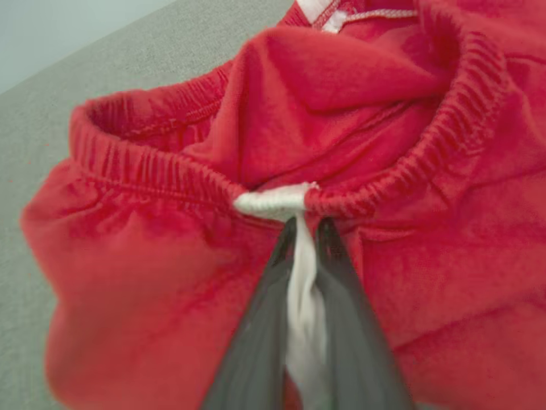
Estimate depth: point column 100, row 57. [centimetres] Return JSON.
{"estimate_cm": 20.9}
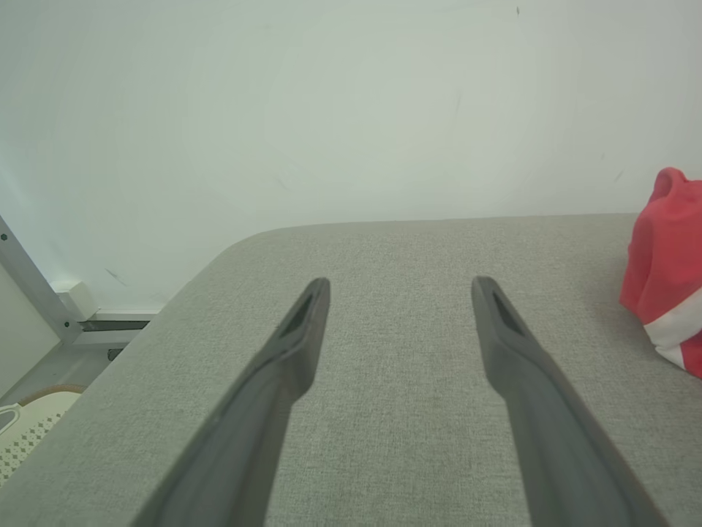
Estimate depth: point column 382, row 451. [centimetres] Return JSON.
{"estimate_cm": 21.3}
